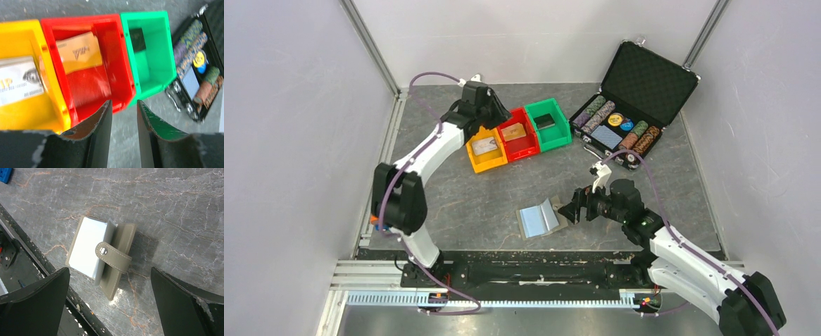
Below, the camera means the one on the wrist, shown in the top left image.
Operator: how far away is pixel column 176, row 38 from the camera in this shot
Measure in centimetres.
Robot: 39.2 centimetres
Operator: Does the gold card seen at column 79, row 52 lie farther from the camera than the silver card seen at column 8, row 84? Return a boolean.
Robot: true
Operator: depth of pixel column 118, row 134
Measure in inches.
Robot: 14.1 inches
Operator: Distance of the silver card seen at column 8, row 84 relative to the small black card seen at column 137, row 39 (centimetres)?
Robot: 25.9 centimetres
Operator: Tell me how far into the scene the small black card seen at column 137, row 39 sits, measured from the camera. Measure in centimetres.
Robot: 34.7 centimetres
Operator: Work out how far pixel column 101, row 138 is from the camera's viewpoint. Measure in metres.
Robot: 0.076 metres
